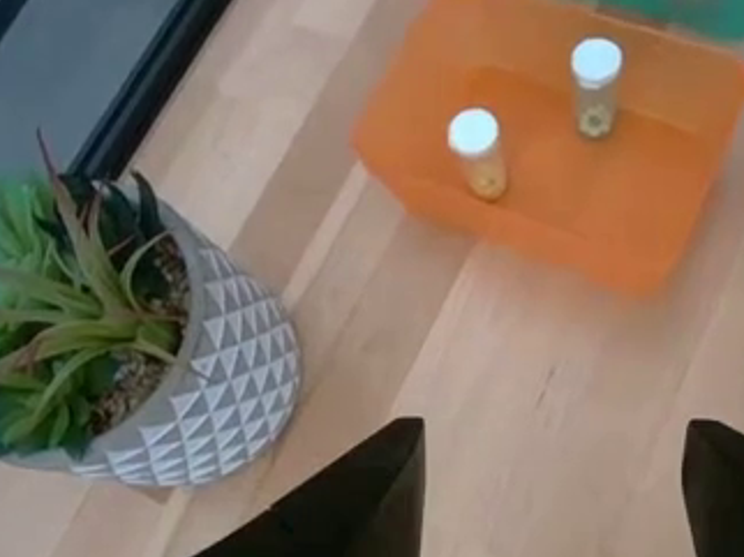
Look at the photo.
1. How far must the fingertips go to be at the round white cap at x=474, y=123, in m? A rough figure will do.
roughly 0.31 meters
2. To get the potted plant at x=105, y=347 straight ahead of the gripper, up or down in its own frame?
down
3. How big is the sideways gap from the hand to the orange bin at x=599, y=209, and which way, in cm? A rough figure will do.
6 centimeters to the right
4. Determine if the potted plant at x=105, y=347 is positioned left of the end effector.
yes
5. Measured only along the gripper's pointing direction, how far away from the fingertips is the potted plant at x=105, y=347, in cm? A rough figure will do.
roughly 18 centimeters
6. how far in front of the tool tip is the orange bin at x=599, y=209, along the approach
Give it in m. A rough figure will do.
roughly 0.34 meters
